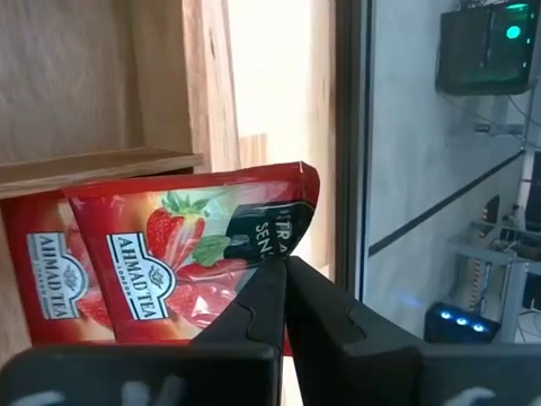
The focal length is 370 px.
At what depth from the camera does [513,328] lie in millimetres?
2808

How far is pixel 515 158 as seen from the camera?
11.983 ft

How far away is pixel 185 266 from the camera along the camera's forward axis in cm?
10.6

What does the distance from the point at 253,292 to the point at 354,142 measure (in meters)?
0.211

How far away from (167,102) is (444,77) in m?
2.424

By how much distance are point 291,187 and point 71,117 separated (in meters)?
0.093

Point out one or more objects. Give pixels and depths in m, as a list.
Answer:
- red tea sachet (191, 254): 0.105 m

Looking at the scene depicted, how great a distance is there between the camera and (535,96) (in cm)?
215.5

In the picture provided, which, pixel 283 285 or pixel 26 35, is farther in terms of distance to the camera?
pixel 26 35

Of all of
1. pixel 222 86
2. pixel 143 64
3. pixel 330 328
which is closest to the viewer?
pixel 330 328

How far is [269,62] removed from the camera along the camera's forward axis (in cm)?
21.5

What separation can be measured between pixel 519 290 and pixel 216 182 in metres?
3.252

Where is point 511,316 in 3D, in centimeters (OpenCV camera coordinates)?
(176.5, 83.4, 279.0)

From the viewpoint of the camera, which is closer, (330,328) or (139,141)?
(330,328)

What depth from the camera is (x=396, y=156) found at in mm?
2044

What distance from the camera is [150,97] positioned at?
0.476 feet

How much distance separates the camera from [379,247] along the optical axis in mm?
2099

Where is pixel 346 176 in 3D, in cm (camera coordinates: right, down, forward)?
(5.7, -2.0, 28.1)
